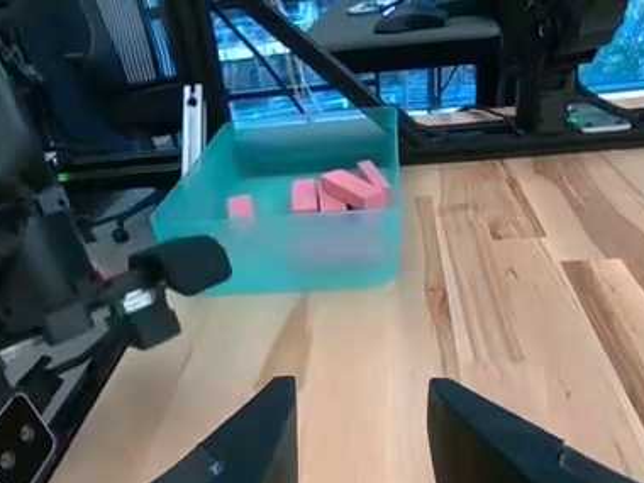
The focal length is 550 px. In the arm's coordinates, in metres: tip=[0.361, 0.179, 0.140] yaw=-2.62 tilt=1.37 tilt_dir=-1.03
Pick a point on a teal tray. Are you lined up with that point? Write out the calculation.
Teal tray: at (278, 238)
Where the gripper would land if lowered straight down: below the image
Offset right in the image ≈ -0.055 m
Offset up in the image ≈ 0.276 m
Image right, in the arm's axes = (cos(yaw), sin(yaw)) = (cos(-2.62), sin(-2.62)) = (-0.867, -0.498)
Image up, in the arm's axes = (-sin(yaw), cos(yaw)) = (0.498, -0.867)
Move = offset right * image right + offset up * image up = -0.055 * (-0.867, -0.498) + 0.276 * (0.498, -0.867) = (0.185, -0.212) m
Goal = tip + move = (0.361, 0.179) + (0.185, -0.212) = (0.546, -0.033) m
Length of the move = sqrt(0.185^2 + (-0.212)^2) = 0.281 m
Lined up (within 0.02 m)? 0.281 >= 0.02, so no
